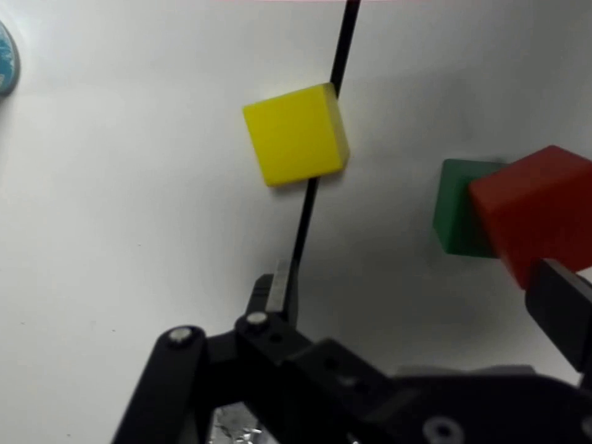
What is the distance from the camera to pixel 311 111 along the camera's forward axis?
9.27 inches

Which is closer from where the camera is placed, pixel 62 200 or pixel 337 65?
pixel 337 65

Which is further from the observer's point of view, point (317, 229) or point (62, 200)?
point (62, 200)

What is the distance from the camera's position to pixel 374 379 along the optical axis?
84mm

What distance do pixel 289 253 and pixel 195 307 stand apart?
0.096m

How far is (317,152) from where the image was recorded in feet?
0.797

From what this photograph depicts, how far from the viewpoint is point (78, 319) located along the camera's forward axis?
38.1cm

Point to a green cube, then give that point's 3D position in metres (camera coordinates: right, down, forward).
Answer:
[459,210], at (0.096, -0.007, 0.241)

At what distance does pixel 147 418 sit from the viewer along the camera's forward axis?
8.3cm

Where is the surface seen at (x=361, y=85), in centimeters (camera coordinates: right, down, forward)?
(4.3, -8.9, 27.2)

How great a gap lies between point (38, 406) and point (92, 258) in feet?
0.609

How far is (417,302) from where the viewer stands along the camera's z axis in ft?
1.056

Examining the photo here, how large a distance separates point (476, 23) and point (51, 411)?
0.493m

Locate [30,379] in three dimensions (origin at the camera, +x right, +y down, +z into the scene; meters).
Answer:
(-0.248, 0.148, 0.417)

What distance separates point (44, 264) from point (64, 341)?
0.250 ft

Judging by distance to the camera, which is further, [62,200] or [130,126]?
[62,200]

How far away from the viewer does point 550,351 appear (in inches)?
12.55

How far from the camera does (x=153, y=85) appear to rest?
0.297 meters

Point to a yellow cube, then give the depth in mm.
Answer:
(296, 135), 242 mm
